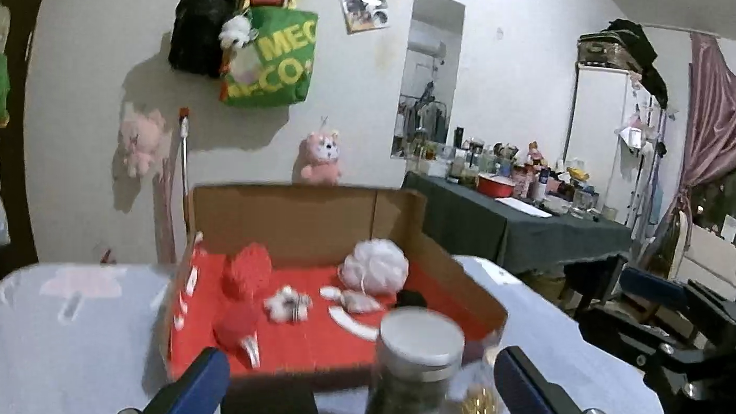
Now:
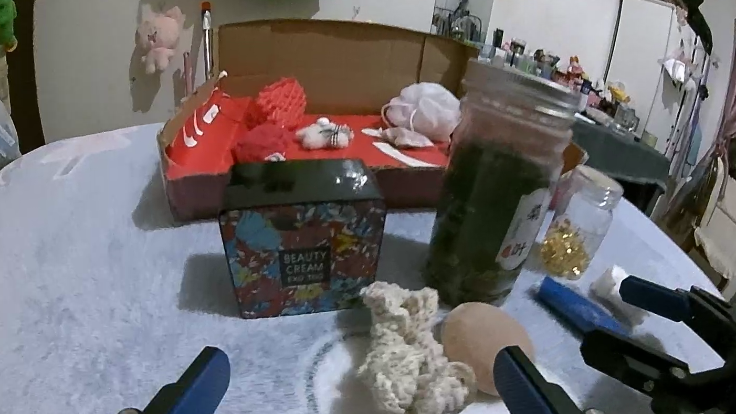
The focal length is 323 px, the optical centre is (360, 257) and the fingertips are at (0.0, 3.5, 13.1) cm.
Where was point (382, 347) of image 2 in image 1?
out of view
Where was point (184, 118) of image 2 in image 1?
[171, 300]
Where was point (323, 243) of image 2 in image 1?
out of view
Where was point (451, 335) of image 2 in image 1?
out of view
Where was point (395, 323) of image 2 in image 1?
out of view
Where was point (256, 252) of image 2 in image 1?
out of view
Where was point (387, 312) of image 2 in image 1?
out of view
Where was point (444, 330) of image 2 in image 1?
out of view
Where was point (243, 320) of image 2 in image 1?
out of view
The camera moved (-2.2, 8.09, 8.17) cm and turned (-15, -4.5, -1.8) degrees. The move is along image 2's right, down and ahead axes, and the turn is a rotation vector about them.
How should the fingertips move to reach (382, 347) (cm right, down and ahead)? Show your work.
Same point in image 1: out of view, so can't triangulate
Depth ≈ 12.6 cm
Right of the camera = (x - centre x) · depth / focal length = (382 - 360) · 12.6 / 323 = 0.9 cm
Down from the camera = (y - centre y) · depth / focal length = (347 - 257) · 12.6 / 323 = 3.5 cm
From the fingertips = (right, down, depth) - fingertips = (0.9, 3.5, 12.6) - (0.0, 3.5, 13.1) = (0.9, 0.0, -0.5) cm
Would closing now pinch that exact spot? yes
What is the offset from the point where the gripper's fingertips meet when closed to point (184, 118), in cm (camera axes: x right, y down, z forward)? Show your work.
Same point in image 1: (171, 300)
Lens distortion: too large to triangulate
Depth ≈ 21.2 cm
Right of the camera ≈ -14.1 cm
Down from the camera ≈ -11.1 cm
From the fingertips = (right, down, depth) - fingertips = (-14.1, -11.1, 21.2) - (0.0, 3.5, 13.1) = (-14.1, -14.6, 8.1) cm
Would closing now pinch that exact spot? no
